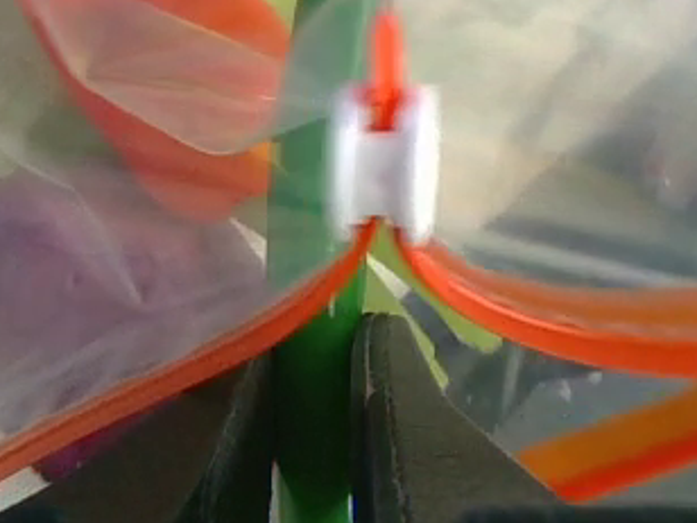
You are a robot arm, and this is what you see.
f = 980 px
Query: What's farther from the viewpoint: the spot at pixel <231, 487> or the spot at pixel <286, 333>? Answer in a sentence.
Result: The spot at pixel <286, 333> is more distant.
Query: Is the spot at pixel <139, 447> in excess of 5cm from the lens? (Y/N)
Result: Y
Query: How far back from the lens is the spot at pixel <286, 295>? Tell me briefly.
Result: About 12.5cm from the camera.
Query: Work out how far the spot at pixel <143, 379> is from the camera's viewpoint. Answer in a sentence.
Result: I'd say 12.0cm.
Query: depth of the spot at pixel <308, 469>
Answer in a sentence.
Result: It's roughly 12.4cm from the lens.
Query: the depth at the spot at pixel <191, 349>? Tell me briefly.
Result: 12.3cm from the camera.
Query: Please estimate how far the spot at pixel <143, 379> lies from the spot at pixel <139, 447>. Tell me briefly.
Result: Best guess: 2.8cm.
